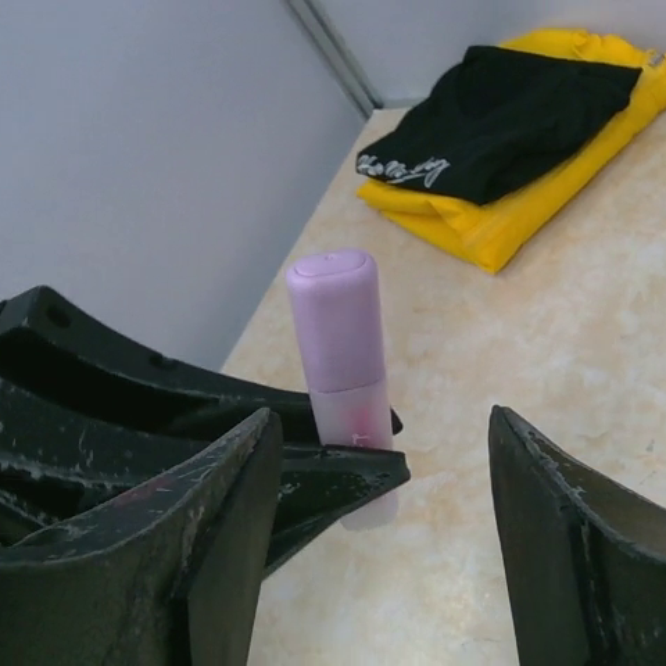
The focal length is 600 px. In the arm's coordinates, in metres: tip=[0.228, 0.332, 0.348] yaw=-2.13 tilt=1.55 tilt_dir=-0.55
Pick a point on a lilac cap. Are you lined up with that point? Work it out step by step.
Lilac cap: pixel (333, 287)
Where the gripper would land if lowered straight down: (641, 657)
Offset right in the image ≈ -0.004 m
Offset up in the image ≈ 0.029 m
Image right, in the arm's axes = (cos(yaw), sin(yaw)) = (cos(-2.13), sin(-2.13)) = (-0.531, -0.848)
Image up, in the arm's axes = (-sin(yaw), cos(yaw)) = (0.848, -0.531)
Move = offset right × image right + offset up × image up = -0.004 × (-0.531, -0.848) + 0.029 × (0.848, -0.531) = (0.027, -0.012) m
New position = tip + move = (0.228, 0.332) + (0.027, -0.012) = (0.255, 0.320) m
Distance to move = √(0.027² + (-0.012)²) = 0.030 m
Lined up (within 0.02 m)? 0.030 ≥ 0.02, so no
